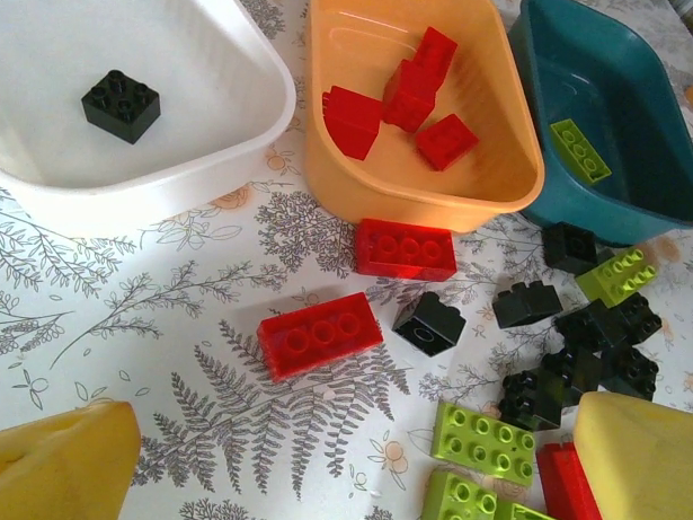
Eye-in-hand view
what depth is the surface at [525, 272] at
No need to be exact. Its depth is about 13 in.
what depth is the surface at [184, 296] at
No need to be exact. Its depth is about 10 in.
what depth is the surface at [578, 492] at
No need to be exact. Its depth is about 10 in.
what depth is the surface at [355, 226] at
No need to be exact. Its depth is about 12 in.
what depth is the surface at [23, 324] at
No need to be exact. Its depth is about 9 in.
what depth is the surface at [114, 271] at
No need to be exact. Its depth is about 9 in.
